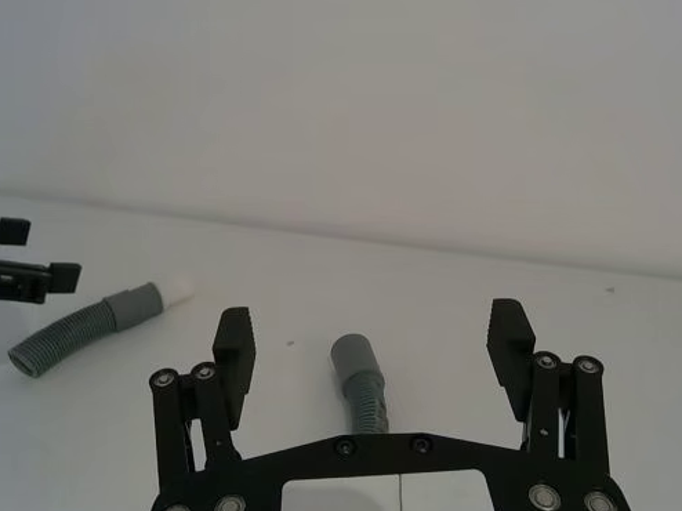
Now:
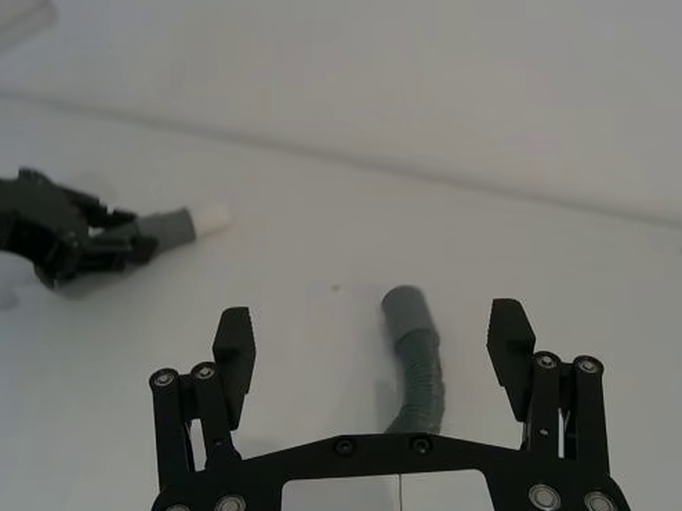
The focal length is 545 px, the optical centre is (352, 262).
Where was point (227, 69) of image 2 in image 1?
[185, 151]
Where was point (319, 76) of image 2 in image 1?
[269, 153]
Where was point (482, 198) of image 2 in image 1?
[427, 254]
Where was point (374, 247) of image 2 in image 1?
[328, 306]
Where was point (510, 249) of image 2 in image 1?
[453, 299]
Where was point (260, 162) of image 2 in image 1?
[219, 234]
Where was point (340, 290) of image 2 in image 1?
[296, 347]
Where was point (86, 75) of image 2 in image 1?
[53, 163]
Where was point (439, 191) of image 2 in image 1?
[387, 250]
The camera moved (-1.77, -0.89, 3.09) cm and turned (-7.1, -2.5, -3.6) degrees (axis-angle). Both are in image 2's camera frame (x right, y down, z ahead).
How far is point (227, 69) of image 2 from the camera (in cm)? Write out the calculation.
Same point in image 1: (185, 151)
Lens distortion: small
Without the rotation = (185, 151) rotated by (7.1, 2.5, 3.6) degrees = (215, 70)
Disparity in x = 215 - 227 = -12 px
Pixels from centre = 215 - 352 = -137 px
Depth = (focal length * move right - pixels from centre * move ahead) / disparity = (545 * (-1.77) - (-137) * 3.09) / (-12) = (-964.65 - (-423.33)) / (-12) = -541.32 / (-12) = 45.1 cm
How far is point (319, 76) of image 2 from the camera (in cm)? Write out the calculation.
Same point in image 1: (269, 153)
Lens distortion: small
Without the rotation = (269, 153) rotated by (7.1, 2.5, 3.6) degrees = (300, 77)
Disparity in x = 300 - 319 = -19 px
Pixels from centre = 300 - 352 = -52 px
Depth = (focal length * move right - pixels from centre * move ahead) / disparity = (545 * (-1.77) - (-52) * 3.09) / (-19) = (-964.65 - (-160.68)) / (-19) = -803.97 / (-19) = 42.3 cm
